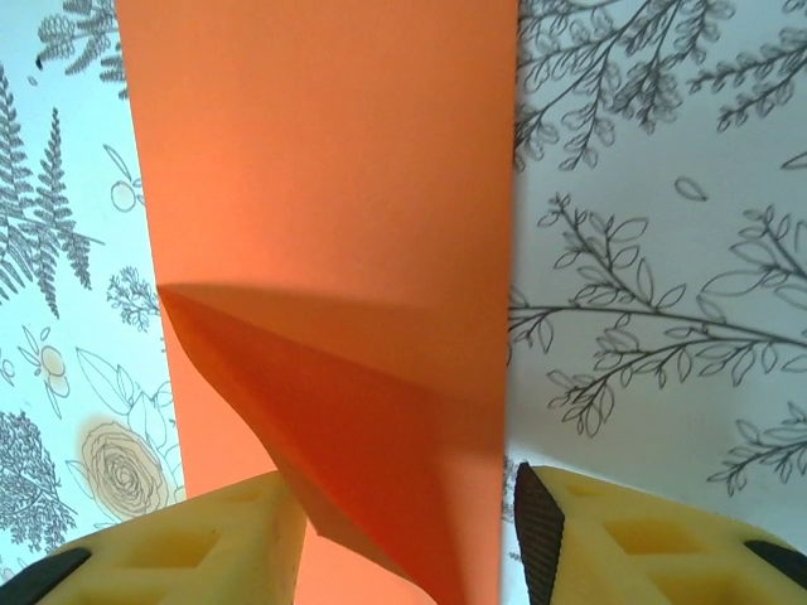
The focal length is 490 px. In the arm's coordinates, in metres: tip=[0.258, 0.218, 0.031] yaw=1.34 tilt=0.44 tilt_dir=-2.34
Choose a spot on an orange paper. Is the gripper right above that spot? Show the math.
Orange paper: at (325, 141)
Spot straight below the gripper: (445, 440)
Offset right in the image ≈ -0.026 m
Offset up in the image ≈ 0.066 m
Image right, in the arm's axes = (cos(yaw), sin(yaw)) = (cos(1.34), sin(1.34)) = (0.229, 0.973)
Image up, in the arm's axes = (-sin(yaw), cos(yaw)) = (-0.973, 0.229)
Move = offset right * image right + offset up * image up = -0.026 * (0.229, 0.973) + 0.066 * (-0.973, 0.229) = (-0.070, -0.010) m
Target = tip + move = (0.258, 0.218) + (-0.070, -0.010) = (0.188, 0.208) m
Length of the move = sqrt((-0.070)^2 + (-0.010)^2) = 0.071 m
Lined up (within 0.02 m)? 0.071 >= 0.02, so no
